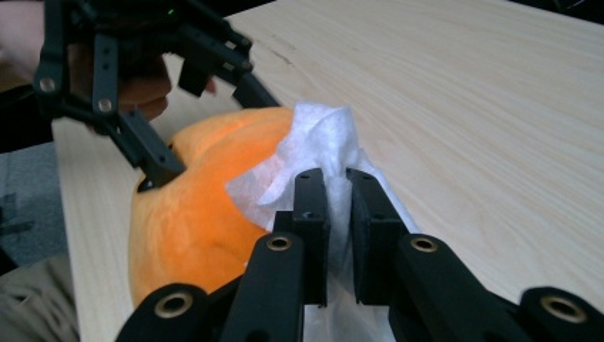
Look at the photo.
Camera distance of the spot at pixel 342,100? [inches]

12.4 inches

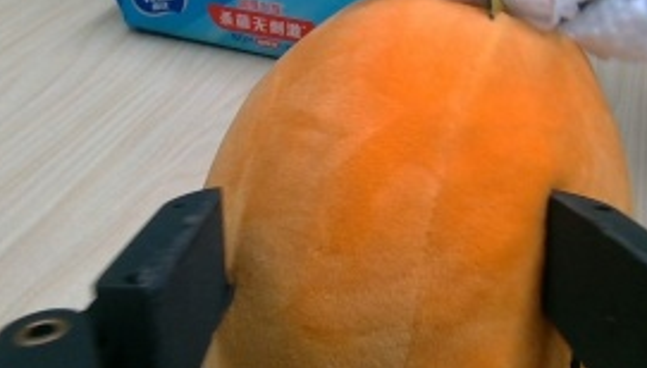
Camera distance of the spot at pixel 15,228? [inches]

8.4 inches

